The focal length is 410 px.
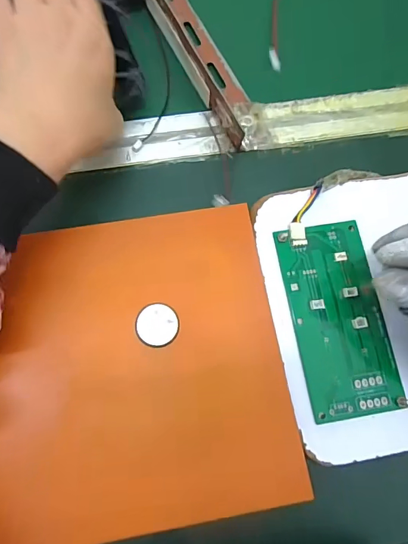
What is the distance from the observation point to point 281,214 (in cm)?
31.4

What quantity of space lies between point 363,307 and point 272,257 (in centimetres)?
7.3

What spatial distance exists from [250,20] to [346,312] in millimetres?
414

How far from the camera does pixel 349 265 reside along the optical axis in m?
0.308

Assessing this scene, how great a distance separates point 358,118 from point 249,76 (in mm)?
230

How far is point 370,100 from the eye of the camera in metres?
0.367

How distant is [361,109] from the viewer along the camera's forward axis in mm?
365

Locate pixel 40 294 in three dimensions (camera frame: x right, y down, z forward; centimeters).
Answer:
(-11.1, 1.4, 27.6)

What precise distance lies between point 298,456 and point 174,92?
11.98 inches

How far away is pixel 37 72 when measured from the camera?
226 millimetres

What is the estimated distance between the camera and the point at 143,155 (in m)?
0.337

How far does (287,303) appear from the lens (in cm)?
30.0

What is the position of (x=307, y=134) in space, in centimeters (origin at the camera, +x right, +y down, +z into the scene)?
(9.0, -12.0, 35.3)

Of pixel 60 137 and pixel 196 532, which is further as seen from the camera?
pixel 196 532

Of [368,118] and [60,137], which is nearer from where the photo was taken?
[60,137]

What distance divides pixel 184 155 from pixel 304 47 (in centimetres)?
28.3

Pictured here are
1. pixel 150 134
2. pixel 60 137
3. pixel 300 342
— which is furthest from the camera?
pixel 150 134

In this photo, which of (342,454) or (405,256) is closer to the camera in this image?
(405,256)

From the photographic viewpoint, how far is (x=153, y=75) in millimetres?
357

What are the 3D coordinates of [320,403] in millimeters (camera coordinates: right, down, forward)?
(78, 87, 288)

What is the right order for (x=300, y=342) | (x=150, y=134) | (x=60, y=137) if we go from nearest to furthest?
(x=60, y=137)
(x=300, y=342)
(x=150, y=134)

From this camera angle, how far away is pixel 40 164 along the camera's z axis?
0.220 m

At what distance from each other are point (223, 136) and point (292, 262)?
0.124 meters
